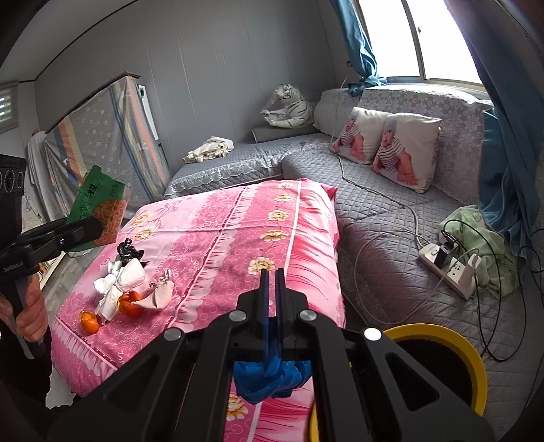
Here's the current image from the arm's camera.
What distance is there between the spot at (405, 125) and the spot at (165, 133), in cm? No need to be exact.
242 centimetres
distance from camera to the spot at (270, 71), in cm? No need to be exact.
199 centimetres
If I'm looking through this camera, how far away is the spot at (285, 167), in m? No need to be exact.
1.45 metres
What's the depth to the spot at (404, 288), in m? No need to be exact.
0.42 metres
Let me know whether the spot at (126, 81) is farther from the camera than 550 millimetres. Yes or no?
yes
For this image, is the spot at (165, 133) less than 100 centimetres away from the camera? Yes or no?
no
